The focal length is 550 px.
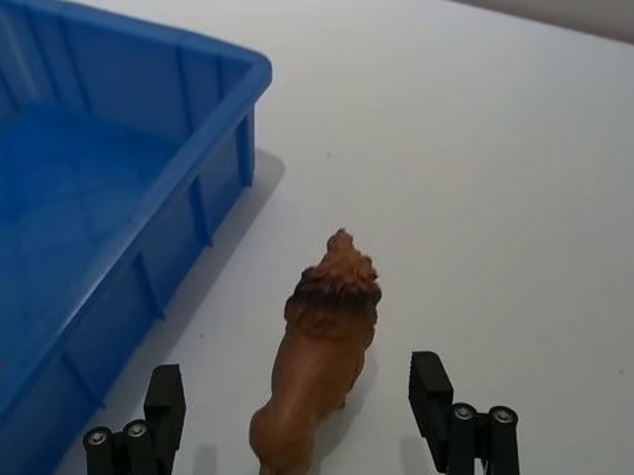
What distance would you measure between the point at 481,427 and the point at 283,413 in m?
0.06

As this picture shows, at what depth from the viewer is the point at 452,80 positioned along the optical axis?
15.19 inches

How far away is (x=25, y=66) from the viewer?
0.32 metres

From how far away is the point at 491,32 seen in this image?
429 millimetres

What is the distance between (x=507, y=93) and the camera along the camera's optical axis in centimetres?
38.0

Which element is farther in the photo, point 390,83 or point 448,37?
point 448,37

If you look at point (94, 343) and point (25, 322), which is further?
point (25, 322)

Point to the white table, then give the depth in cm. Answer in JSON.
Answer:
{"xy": [558, 195], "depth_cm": 31.9}

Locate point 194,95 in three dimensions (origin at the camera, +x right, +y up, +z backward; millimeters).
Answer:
(-66, 76, -289)

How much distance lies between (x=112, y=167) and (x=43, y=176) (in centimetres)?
3.8

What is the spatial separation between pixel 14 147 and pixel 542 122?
0.33 meters

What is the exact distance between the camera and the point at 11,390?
15.3 cm

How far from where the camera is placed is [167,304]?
0.827 ft

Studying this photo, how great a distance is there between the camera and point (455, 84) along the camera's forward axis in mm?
382

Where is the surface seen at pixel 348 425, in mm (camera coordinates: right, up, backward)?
(13, -77, -223)

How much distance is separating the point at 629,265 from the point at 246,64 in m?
0.22

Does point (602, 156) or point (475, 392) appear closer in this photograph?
point (475, 392)

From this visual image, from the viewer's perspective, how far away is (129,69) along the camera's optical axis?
0.29m

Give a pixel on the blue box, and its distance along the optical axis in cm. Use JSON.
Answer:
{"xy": [187, 214], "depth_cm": 24.0}

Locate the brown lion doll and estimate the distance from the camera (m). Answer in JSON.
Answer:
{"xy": [317, 343], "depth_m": 0.188}
